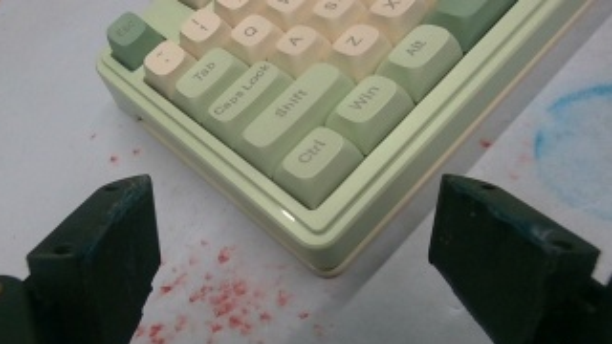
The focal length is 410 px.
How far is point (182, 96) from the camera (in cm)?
14.7
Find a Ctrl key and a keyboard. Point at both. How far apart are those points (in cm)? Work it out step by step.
Ctrl key: at (326, 157), depth ≈ 11.9 cm
Keyboard: at (316, 100), depth ≈ 12.8 cm
Offset in the image plane ≈ 2.0 cm
Depth offset = 12.8 − 11.9 = 0.9 cm
Straight-line distance = √(offset in the image plane² + depth offset²) = √(2.0² + 0.9²) = 2.2 cm
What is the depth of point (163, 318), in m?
0.146
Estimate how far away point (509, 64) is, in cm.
12.9
